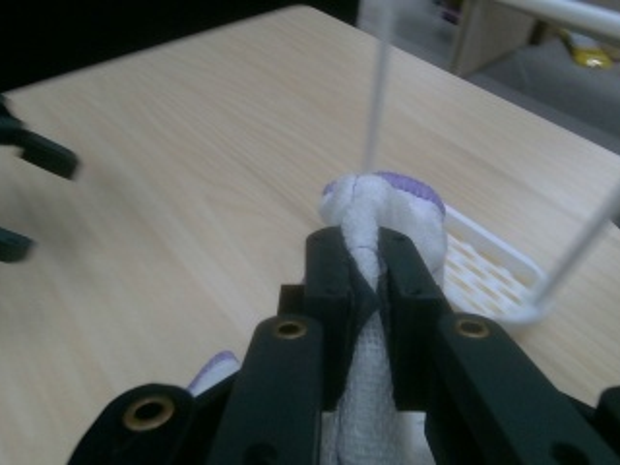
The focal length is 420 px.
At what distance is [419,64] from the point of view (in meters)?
0.540

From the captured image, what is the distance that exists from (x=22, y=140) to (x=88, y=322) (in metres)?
0.138

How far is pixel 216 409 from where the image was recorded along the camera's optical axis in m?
0.064

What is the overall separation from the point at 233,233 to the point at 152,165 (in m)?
0.118

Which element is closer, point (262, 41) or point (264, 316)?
point (264, 316)

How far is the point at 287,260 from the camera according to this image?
32.4cm

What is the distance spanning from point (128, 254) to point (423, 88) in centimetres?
37.9

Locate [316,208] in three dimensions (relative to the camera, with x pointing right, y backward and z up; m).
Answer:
(0.006, -0.363, 0.021)

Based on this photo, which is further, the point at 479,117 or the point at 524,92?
the point at 524,92

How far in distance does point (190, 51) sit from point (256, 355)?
1.838 ft

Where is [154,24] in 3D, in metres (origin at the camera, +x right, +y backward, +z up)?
(-0.249, -0.672, 0.333)

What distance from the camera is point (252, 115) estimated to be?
0.452m

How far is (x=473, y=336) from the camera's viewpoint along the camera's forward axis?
2.64 inches

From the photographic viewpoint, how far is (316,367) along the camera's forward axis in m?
0.061

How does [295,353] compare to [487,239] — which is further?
[487,239]

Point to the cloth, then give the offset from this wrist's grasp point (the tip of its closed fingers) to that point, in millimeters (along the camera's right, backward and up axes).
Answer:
(384,216), offset (12, -14, 11)

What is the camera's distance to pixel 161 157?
0.400 metres

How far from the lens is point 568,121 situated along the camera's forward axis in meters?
1.561
